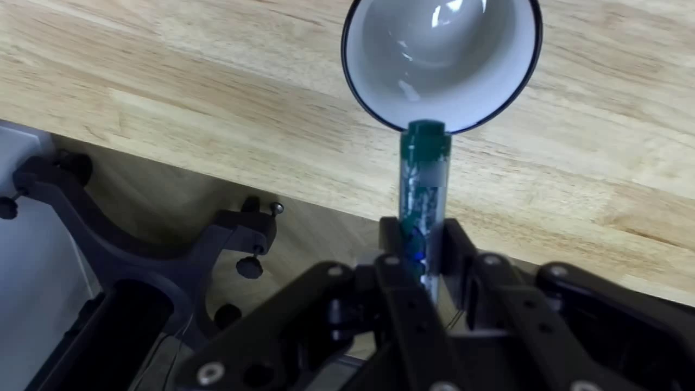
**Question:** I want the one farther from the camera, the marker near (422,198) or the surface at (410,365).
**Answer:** The marker near (422,198)

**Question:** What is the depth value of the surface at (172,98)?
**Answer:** ~13.4 in

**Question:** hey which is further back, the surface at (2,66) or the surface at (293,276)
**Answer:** The surface at (293,276)

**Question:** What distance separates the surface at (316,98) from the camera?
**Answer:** ~12.6 in

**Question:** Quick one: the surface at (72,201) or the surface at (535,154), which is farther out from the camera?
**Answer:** The surface at (72,201)

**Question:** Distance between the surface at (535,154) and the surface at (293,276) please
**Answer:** ~55.6 in

